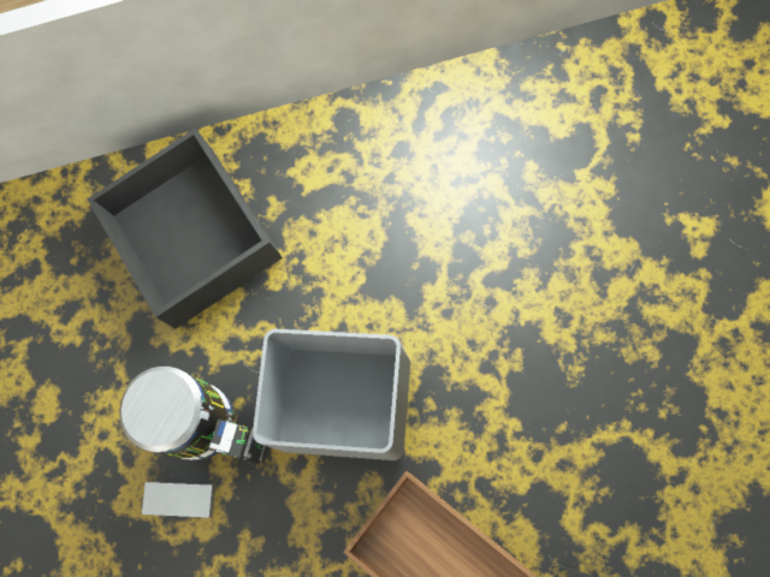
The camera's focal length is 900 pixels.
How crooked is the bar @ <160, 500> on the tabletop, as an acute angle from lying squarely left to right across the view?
3°
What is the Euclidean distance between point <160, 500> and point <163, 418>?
124 mm
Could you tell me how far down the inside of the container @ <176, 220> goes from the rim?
48 mm
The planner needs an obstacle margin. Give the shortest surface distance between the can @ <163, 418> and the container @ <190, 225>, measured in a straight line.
63 mm
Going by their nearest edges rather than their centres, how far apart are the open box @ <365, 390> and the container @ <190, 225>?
85 mm
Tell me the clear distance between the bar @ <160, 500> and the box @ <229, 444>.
31 mm
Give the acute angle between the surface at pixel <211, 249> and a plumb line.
90°
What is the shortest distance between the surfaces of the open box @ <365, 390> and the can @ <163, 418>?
42 mm
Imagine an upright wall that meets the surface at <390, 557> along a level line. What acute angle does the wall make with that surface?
90°
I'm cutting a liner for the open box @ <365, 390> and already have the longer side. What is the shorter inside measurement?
97 mm
